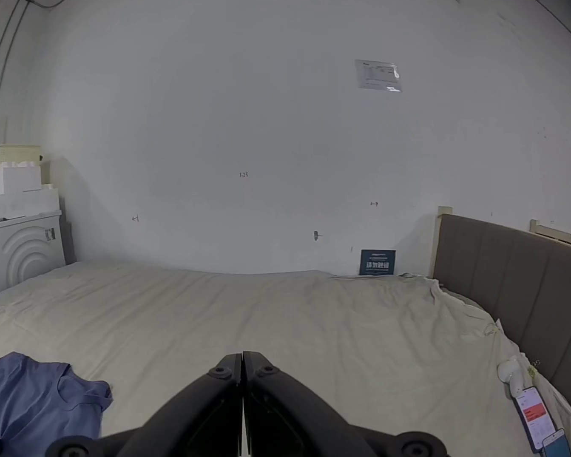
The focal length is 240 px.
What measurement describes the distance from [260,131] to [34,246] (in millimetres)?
1429

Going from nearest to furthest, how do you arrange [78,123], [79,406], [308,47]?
[79,406]
[308,47]
[78,123]

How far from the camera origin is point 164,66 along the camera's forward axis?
40.53 inches

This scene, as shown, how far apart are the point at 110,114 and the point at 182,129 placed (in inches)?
21.48

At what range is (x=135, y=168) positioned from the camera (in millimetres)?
1124

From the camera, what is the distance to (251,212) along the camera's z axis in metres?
1.121

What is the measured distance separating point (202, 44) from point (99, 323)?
4.501 ft

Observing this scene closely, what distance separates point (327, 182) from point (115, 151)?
46.38 inches

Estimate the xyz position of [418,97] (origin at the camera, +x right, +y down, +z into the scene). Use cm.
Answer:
(67.4, -65.0, 98.8)

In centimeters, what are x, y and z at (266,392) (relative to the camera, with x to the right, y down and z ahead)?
(-0.5, 5.4, 6.8)

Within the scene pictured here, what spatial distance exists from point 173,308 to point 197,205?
23.14 inches

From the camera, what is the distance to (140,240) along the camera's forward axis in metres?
1.179

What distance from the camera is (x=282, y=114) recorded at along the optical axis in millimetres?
1050

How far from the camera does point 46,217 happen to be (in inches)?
37.86

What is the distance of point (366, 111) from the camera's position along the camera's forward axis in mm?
1023

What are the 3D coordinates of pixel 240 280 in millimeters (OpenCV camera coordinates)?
(-189, 217, 982)

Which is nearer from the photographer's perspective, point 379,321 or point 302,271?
point 379,321

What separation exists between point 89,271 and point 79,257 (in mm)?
498

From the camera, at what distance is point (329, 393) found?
0.381 m

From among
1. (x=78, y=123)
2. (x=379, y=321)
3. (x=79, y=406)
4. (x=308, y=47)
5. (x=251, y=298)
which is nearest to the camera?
(x=79, y=406)

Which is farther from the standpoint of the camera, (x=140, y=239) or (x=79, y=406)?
(x=140, y=239)

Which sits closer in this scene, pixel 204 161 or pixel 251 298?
pixel 251 298

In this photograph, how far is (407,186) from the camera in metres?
1.058
